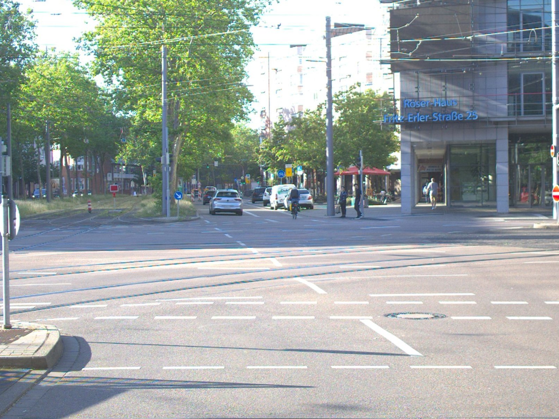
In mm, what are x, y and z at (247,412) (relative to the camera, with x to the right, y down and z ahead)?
(-223, 1391, 8265)

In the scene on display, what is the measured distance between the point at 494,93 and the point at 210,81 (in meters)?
20.5

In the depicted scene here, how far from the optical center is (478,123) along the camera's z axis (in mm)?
63292

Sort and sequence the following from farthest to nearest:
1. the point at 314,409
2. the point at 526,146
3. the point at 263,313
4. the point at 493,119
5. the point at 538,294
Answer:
the point at 526,146
the point at 493,119
the point at 538,294
the point at 263,313
the point at 314,409

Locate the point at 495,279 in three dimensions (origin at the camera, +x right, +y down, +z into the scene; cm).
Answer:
(356, 114, 1970)

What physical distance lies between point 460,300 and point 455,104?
46.9 m

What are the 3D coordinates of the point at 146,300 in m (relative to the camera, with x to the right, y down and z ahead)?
(-1.87, 1.28, 16.81)

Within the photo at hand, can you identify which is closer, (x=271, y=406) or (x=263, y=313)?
(x=271, y=406)

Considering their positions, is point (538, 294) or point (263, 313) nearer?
point (263, 313)

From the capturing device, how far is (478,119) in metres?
62.4

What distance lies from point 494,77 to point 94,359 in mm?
54285

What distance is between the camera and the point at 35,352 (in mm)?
10483

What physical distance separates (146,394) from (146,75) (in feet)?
193

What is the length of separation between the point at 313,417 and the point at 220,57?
222 ft

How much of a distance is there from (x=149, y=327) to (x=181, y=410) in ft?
16.8

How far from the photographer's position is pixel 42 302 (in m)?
16.9

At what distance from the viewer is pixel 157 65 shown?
68.2 meters

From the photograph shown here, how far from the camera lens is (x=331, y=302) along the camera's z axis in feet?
53.2

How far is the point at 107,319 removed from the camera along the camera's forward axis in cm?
1411

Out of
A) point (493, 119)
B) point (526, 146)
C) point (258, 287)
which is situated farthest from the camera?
point (526, 146)

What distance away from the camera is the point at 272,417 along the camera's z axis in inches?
319

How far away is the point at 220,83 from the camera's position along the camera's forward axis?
7668cm
